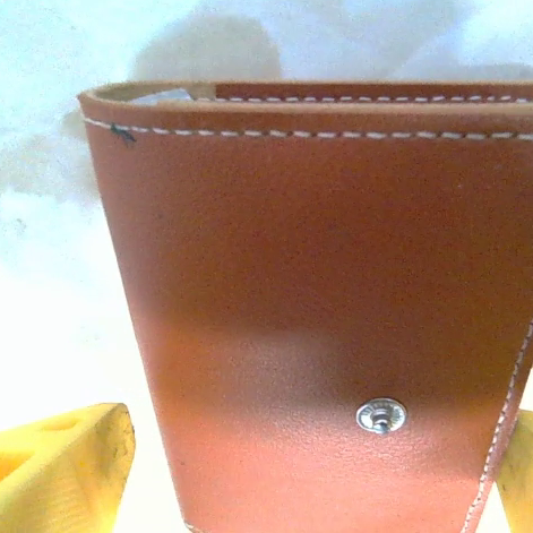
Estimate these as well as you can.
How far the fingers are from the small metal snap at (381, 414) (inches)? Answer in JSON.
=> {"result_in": 0.8}
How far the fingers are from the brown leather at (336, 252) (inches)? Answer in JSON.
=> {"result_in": 1.9}
